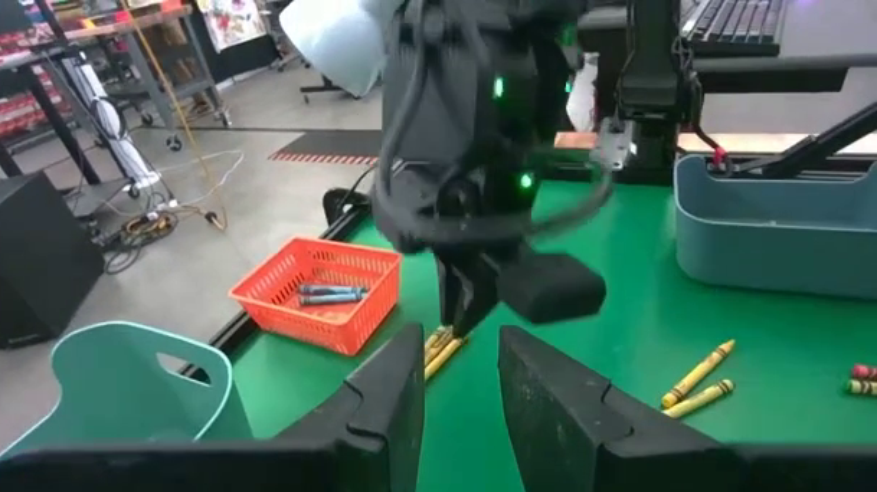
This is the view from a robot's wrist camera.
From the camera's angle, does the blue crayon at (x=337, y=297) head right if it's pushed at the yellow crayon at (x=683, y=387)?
Yes.
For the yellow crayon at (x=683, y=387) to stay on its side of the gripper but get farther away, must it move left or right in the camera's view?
Right.
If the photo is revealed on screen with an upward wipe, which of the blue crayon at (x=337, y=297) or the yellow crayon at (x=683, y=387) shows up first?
The yellow crayon.
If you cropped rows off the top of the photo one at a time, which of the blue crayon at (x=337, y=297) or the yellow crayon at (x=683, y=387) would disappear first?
The blue crayon.
